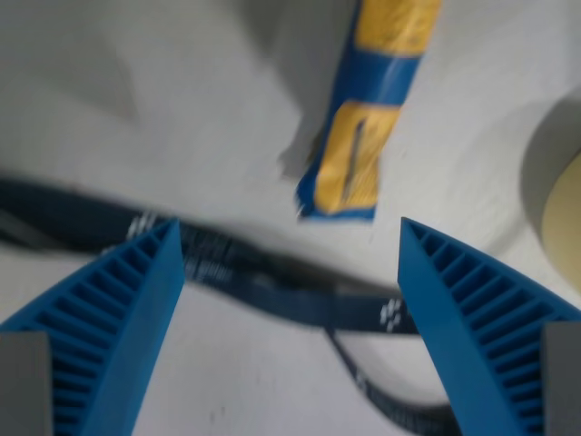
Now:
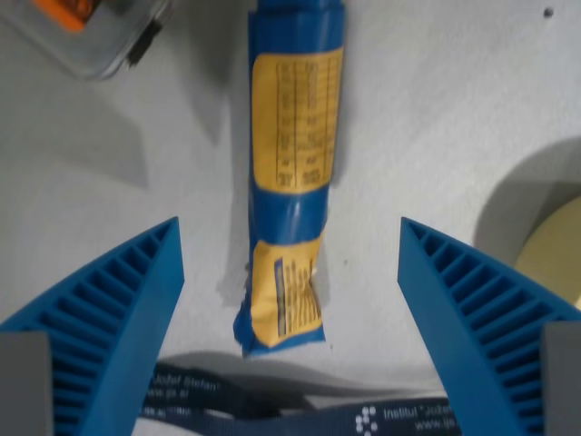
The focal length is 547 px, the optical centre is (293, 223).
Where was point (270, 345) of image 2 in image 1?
[329, 212]
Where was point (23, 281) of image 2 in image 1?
[94, 115]
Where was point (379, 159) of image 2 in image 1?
[459, 55]
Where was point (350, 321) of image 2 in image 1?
[395, 215]
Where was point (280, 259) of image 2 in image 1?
[363, 120]
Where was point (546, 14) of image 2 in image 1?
out of view
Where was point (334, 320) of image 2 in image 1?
[380, 211]
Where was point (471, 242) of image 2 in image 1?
[522, 156]
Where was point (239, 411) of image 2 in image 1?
[278, 280]
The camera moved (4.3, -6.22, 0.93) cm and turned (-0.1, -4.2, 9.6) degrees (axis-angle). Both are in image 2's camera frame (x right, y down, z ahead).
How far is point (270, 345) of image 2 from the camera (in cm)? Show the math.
Match in image 1: (329, 212)
Lens distortion: small
With the camera's turn undone = (329, 212) rotated by (0.1, 4.2, -9.6) degrees = (367, 202)
Disparity in y = 202 - 345 = -143 px
Pixels from centre = 202 - 223 = -21 px
Depth = (focal length × move down - pixels from centre × move ahead) / disparity = (547 × (-6.22) - (-21) × 0.93) / (-143) = (-3402.34 - (-19.53)) / (-143) = -3382.81 / (-143) = 23.7 cm
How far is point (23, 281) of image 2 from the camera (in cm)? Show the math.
Match in image 1: (94, 115)
Lens distortion: small
With the camera's turn undone = (94, 115) rotated by (0.1, 4.2, -9.6) degrees = (123, 147)
Disparity in y = 147 - 281 = -134 px
Pixels from centre = 147 - 223 = -76 px
Depth = (focal length × move down - pixels from centre × move ahead) / disparity = (547 × (-6.22) - (-76) × 0.93) / (-134) = (-3402.34 - (-70.68)) / (-134) = -3331.66 / (-134) = 24.9 cm
